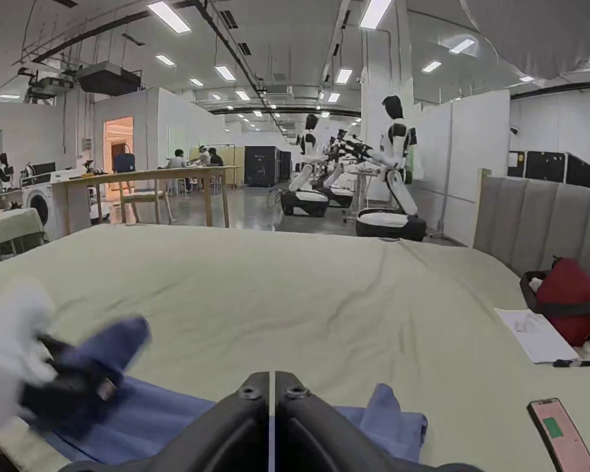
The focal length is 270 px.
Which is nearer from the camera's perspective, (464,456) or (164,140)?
(464,456)

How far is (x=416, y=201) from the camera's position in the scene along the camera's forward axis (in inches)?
153.32

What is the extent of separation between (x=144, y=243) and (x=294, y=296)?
2.359 ft

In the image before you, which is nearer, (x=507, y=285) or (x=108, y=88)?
(x=507, y=285)

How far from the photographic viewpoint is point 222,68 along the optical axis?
6.387 metres

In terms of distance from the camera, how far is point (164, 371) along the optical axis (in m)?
0.324

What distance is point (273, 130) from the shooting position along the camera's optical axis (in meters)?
7.857

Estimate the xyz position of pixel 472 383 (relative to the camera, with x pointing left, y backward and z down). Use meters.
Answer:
(-0.280, -0.315, 0.216)

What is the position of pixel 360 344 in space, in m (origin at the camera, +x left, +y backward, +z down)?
(-0.116, -0.428, 0.183)

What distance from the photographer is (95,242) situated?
3.154 ft

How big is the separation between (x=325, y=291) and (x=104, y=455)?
0.544m

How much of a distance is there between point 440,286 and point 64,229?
309.5 cm

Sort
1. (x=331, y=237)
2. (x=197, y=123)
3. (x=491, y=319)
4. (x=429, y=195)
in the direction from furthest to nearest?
(x=197, y=123) > (x=429, y=195) > (x=331, y=237) > (x=491, y=319)

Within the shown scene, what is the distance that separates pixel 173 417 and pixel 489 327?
1.981 feet

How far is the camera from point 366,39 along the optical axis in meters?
5.122

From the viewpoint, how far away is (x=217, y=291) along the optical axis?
59.8 cm

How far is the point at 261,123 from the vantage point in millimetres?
7790

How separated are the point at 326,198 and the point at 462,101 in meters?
2.403

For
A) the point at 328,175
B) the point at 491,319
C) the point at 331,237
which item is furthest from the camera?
the point at 328,175

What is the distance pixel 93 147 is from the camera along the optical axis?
6.256m

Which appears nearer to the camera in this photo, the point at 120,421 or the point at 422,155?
the point at 120,421

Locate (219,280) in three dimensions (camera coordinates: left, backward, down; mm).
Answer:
(192, -661, 113)

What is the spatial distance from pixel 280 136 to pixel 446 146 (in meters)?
5.666
